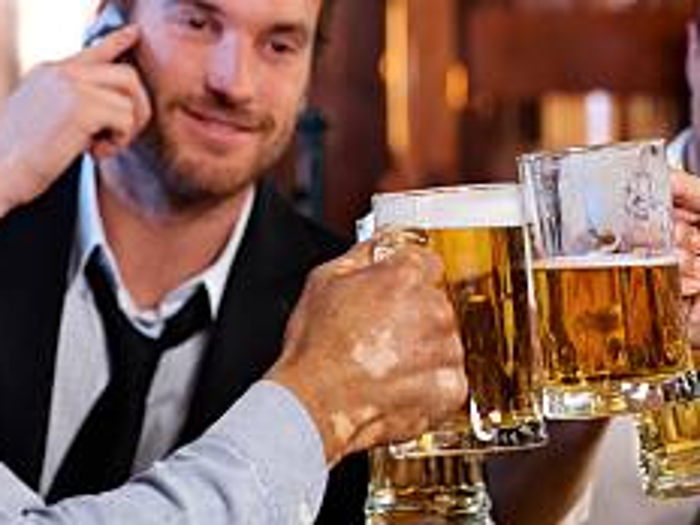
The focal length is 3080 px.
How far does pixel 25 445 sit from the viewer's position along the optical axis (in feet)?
8.83

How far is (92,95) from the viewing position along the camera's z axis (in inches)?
108

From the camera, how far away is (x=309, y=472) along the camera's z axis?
1.74 meters

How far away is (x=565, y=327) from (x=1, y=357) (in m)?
0.90

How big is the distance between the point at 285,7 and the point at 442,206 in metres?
0.93

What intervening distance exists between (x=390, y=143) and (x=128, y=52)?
2135 mm

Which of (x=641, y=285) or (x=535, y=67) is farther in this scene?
(x=535, y=67)

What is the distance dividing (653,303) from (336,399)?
0.79 feet

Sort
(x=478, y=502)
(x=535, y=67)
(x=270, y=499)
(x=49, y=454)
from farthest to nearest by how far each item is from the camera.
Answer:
(x=535, y=67) → (x=49, y=454) → (x=478, y=502) → (x=270, y=499)

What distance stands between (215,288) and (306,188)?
3.48 feet

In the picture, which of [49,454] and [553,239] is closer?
[553,239]

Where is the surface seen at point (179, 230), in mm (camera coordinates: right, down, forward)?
(-155, -29, 2812)

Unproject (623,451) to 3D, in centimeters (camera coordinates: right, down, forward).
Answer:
(27, 18, 299)

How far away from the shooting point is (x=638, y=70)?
4.78 metres

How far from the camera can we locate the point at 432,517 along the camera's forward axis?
2.05 meters

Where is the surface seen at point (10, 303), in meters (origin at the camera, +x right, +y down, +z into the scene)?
(-0.30, 0.04, 2.74)

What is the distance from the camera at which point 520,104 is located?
16.9ft

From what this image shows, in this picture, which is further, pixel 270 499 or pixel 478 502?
pixel 478 502

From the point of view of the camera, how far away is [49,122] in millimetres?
2702

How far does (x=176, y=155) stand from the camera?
2.77m

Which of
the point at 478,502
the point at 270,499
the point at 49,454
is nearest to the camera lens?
the point at 270,499

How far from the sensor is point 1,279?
2.75 m

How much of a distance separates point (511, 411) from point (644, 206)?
16 cm
